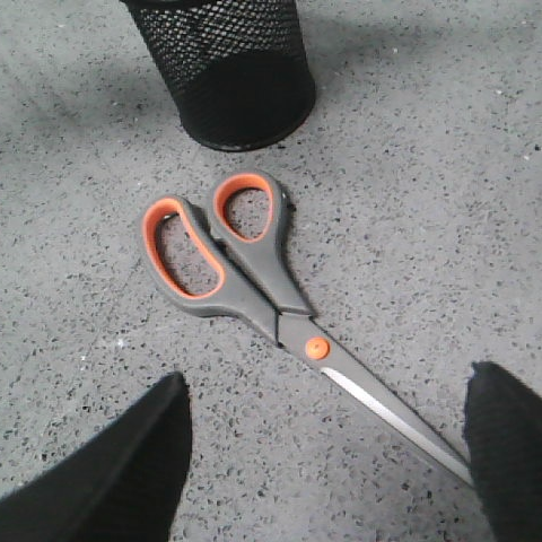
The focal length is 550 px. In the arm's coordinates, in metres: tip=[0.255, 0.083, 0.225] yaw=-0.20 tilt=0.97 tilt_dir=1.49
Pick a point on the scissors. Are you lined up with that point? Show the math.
Scissors: pixel (255, 290)
Where the gripper would land if lowered vertically: (388, 509)
Gap right in the image ≈ -0.052 m
Gap up in the image ≈ 0.092 m
Image right, in the arm's axes = (cos(yaw), sin(yaw)) = (cos(-0.20), sin(-0.20)) = (0.980, -0.199)
Image up, in the arm's axes = (-sin(yaw), cos(yaw)) = (0.199, 0.980)
Move = gap right · image right + gap up · image up = -0.052 · (0.980, -0.199) + 0.092 · (0.199, 0.980) = (-0.033, 0.101) m
Target = tip + move = (0.255, 0.083) + (-0.033, 0.101) = (0.222, 0.184) m
Length of the move = √((-0.033)² + 0.101²) = 0.106 m
Lined up (within 0.02 m)? 0.106 ≥ 0.02, so no
